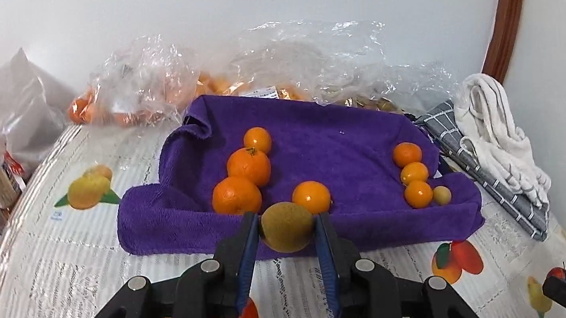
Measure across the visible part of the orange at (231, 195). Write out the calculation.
True span ≈ 3.9 cm
Opposite edges: (212, 195), (261, 195)
Span in the image = 261 - 212 = 49 px
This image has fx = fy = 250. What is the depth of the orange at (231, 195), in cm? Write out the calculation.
Distance = focal length * true span / span in the image = 250 * 3.9 / 49 = 19.9 cm
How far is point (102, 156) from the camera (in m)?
0.237
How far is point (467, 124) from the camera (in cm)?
37.6
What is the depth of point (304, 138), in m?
0.325
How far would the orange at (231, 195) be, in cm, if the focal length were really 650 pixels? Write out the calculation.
Distance = focal length * true span / span in the image = 650 * 3.9 / 49 = 51.7 cm
